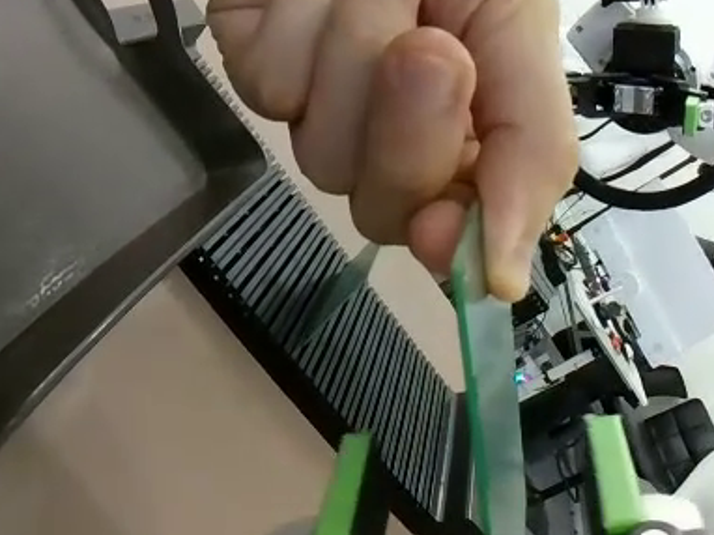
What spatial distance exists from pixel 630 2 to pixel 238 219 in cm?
37.7

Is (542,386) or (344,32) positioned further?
(542,386)

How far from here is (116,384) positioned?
0.347 metres

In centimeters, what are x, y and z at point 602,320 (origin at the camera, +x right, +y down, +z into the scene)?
(93.1, 20.3, 245.7)

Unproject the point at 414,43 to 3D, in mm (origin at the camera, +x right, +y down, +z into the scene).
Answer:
(12, -48, 141)

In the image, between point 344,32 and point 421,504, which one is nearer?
point 344,32

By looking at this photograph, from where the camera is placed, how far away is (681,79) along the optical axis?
1.559ft

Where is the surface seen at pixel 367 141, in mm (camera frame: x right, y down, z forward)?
(2, -30, 160)

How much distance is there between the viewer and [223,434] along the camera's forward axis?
1.299 feet

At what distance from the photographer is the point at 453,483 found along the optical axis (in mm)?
547

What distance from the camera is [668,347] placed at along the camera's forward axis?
7.324ft

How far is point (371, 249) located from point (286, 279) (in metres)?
0.154

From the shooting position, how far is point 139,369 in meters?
0.367

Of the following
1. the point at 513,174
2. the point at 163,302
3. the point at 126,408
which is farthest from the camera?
the point at 163,302

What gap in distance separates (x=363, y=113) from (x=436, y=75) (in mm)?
25

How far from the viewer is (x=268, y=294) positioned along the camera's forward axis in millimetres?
482

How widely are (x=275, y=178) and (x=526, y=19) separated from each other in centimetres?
44.5

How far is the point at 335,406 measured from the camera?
1.569 feet

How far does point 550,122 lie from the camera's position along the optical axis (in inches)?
5.99

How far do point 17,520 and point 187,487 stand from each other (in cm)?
11.1

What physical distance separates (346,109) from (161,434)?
25.6 centimetres

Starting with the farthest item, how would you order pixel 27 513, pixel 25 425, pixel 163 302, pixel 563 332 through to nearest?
pixel 563 332, pixel 163 302, pixel 25 425, pixel 27 513

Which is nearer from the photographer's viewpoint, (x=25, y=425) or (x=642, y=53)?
(x=25, y=425)
